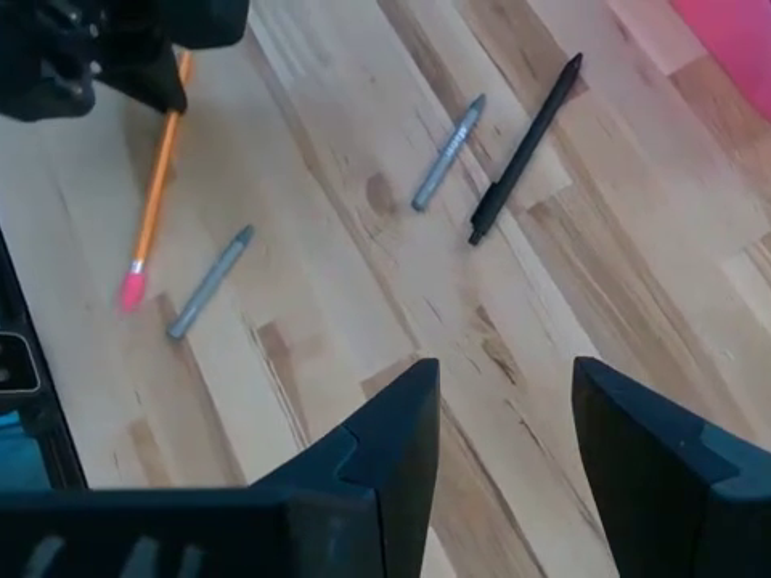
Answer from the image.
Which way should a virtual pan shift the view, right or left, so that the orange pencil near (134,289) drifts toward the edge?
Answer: Right.
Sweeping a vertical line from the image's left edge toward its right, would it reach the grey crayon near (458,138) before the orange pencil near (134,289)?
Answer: No.
